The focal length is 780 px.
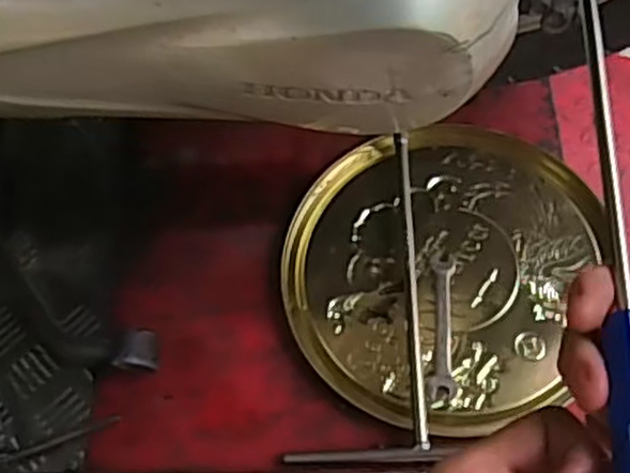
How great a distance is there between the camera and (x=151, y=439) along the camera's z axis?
1.928 ft

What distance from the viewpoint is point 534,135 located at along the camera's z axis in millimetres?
684

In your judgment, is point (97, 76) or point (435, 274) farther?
point (435, 274)

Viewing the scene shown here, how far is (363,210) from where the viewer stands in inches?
25.92

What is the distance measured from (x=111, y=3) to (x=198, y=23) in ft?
0.136

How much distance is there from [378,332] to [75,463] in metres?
0.253

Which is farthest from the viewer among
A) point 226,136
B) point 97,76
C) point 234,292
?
point 226,136

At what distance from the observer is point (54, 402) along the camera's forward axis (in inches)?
24.19

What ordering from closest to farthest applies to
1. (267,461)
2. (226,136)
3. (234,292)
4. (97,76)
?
(97,76)
(267,461)
(234,292)
(226,136)

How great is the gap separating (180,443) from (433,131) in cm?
33.6

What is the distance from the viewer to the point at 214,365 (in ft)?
2.012

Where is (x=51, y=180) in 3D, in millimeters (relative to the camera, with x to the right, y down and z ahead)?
(-245, -52, 717)

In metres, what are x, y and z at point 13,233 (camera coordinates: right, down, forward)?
(-0.274, -0.002, 0.700)

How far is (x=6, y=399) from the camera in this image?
61.7cm

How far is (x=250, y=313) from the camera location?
2.062 ft

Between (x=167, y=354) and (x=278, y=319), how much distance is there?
0.093 metres

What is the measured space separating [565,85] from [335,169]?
36.3cm

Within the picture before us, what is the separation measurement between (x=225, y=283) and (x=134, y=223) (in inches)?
4.41

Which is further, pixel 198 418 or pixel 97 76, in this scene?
pixel 198 418

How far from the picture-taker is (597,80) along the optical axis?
0.296 meters

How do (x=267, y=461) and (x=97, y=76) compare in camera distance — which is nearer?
(x=97, y=76)

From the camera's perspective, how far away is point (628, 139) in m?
0.885

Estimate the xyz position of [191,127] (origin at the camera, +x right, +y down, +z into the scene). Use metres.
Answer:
(-0.112, -0.099, 0.705)
